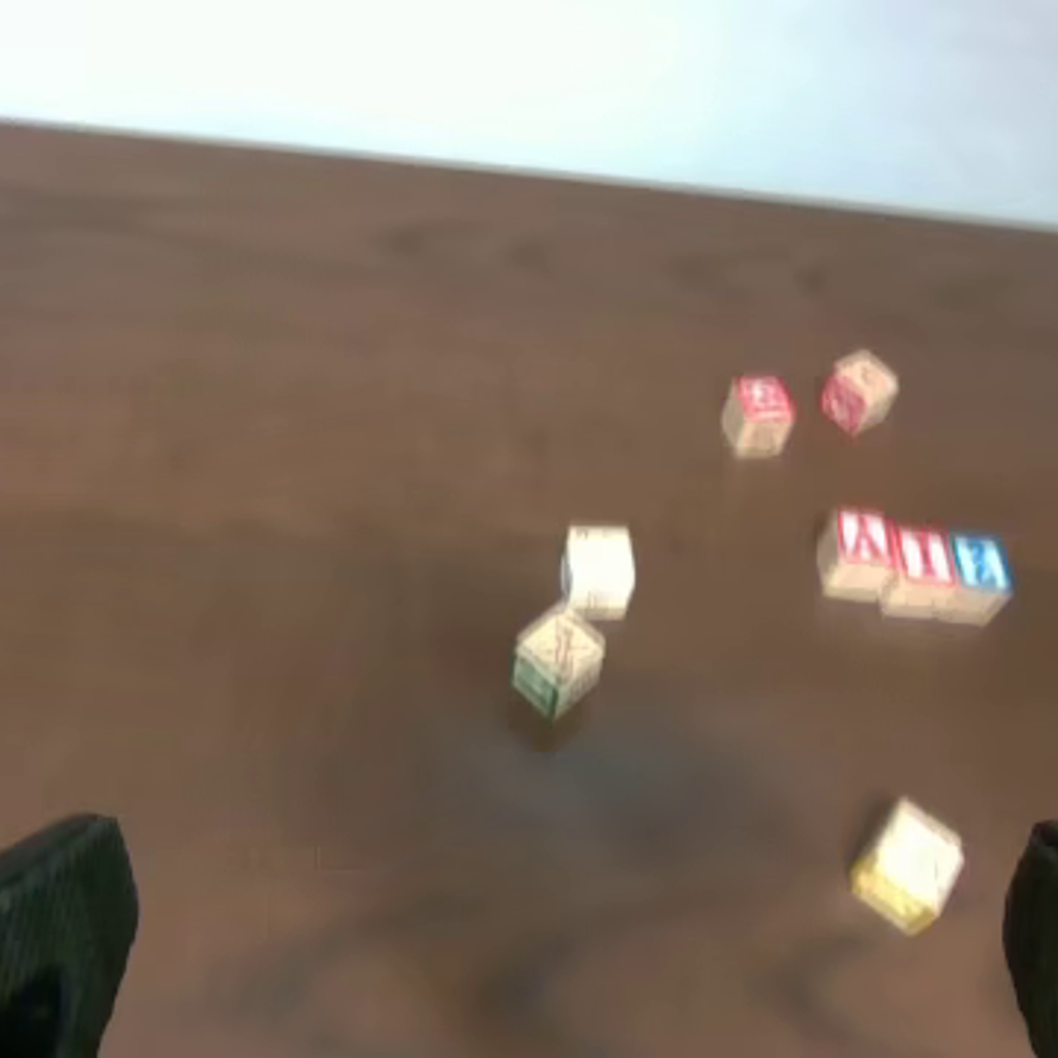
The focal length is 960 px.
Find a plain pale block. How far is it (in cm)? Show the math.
Pixel: (598, 556)
Endpoints: (598, 527), (598, 618)
Span in pixels = 618 - 527 = 91 px
Physical span ~ 4.4 cm
Depth = focal length * physical span / span in pixels = 960 * 4.4 / 91 = 46.4 cm
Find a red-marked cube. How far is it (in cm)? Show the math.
Pixel: (859, 539)
Endpoints: (856, 509), (856, 598)
Span in pixels = 598 - 509 = 89 px
Physical span ~ 4.6 cm
Depth = focal length * physical span / span in pixels = 960 * 4.6 / 89 = 49.6 cm
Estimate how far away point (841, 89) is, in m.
0.709
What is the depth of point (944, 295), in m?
0.691
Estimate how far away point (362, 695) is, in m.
0.430
